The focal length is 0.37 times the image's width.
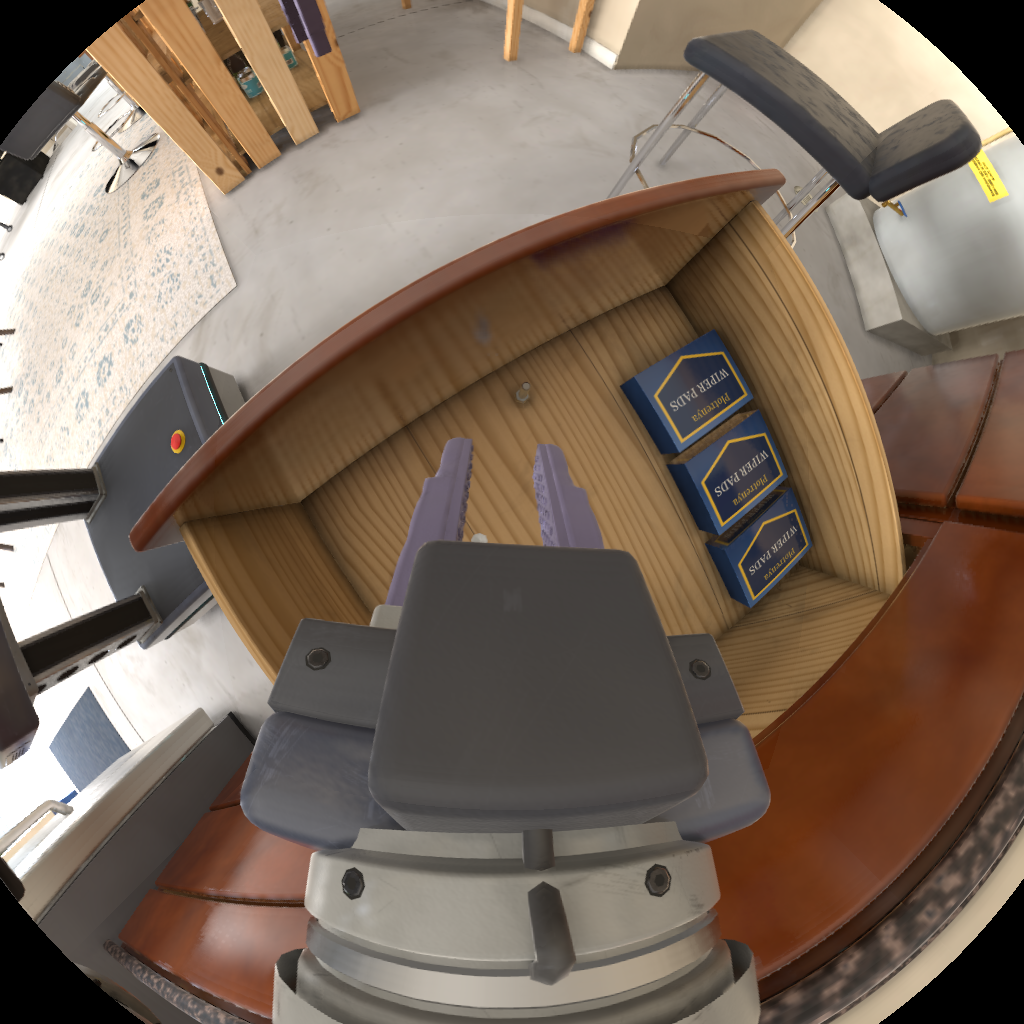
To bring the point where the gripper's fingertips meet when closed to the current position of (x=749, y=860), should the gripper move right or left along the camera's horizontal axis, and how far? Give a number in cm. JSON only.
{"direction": "right", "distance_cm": 15.2}

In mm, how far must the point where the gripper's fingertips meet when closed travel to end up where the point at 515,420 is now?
278

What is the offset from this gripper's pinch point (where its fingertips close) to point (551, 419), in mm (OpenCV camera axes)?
(50, -84, 268)

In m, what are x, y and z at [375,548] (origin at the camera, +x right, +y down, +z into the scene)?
(-0.164, 0.044, 0.435)

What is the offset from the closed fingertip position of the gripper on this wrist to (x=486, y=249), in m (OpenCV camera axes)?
(-0.011, -0.130, 0.019)

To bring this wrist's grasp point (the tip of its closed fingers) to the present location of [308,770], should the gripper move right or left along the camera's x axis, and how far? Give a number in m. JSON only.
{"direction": "left", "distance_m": 0.024}

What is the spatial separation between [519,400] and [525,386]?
46mm

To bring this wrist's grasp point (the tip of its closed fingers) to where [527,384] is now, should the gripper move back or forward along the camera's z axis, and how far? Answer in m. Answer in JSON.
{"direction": "forward", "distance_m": 0.211}

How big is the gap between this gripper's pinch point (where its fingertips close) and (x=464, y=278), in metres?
0.12

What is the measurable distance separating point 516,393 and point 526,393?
31 mm

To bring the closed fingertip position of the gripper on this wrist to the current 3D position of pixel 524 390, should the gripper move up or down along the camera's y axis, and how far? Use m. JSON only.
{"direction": "up", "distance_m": 0.102}

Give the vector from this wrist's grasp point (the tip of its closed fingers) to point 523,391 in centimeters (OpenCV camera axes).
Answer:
(1.6, -10.3, 21.9)

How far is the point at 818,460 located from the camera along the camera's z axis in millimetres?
349

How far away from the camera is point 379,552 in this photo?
436 mm

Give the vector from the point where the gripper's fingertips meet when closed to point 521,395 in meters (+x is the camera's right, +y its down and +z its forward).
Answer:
(0.014, -0.105, 0.240)

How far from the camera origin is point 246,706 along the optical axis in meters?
0.88

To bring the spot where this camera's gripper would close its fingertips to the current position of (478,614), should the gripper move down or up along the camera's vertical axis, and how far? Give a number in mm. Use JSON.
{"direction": "down", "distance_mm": 35}

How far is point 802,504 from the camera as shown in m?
0.42

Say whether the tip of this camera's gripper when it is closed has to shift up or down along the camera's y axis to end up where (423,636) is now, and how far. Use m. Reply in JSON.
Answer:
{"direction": "down", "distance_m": 0.037}
